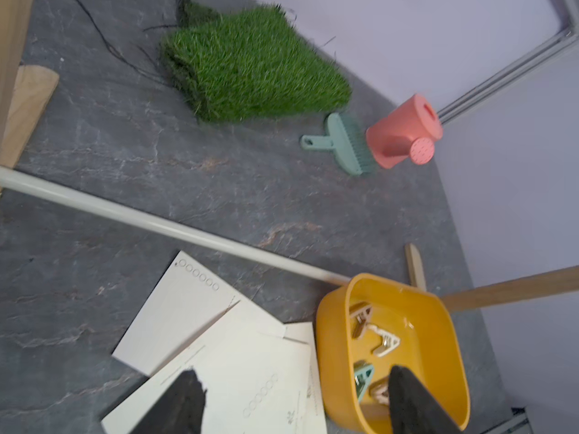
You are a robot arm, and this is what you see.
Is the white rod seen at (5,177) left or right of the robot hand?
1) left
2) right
1) left
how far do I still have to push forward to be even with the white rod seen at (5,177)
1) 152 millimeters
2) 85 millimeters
1) 152 millimeters
